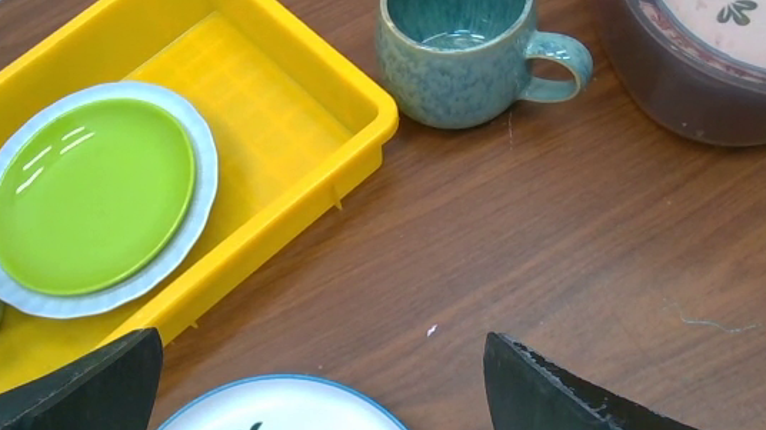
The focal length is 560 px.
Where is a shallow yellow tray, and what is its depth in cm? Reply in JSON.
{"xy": [302, 123], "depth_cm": 41.8}
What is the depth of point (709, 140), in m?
0.351
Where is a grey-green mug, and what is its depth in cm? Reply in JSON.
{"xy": [445, 80], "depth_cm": 33.7}
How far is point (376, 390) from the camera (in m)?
0.340
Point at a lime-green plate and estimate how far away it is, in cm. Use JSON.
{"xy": [95, 192], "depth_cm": 38.4}
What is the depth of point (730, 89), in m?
0.318
